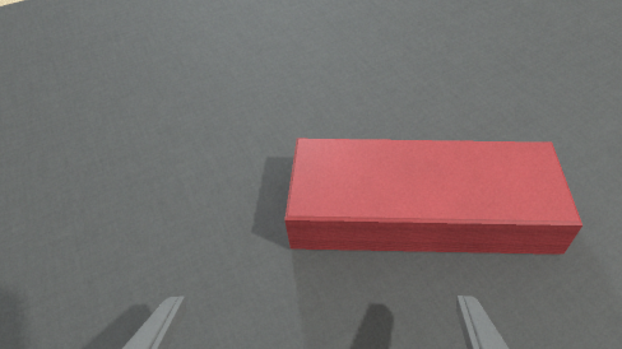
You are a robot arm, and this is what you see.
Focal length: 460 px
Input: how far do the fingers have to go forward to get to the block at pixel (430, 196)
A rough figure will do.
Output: About 4 centimeters
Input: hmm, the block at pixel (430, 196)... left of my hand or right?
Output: Right
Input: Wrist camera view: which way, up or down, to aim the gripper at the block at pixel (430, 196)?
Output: Up
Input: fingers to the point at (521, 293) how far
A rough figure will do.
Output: About 7 centimeters
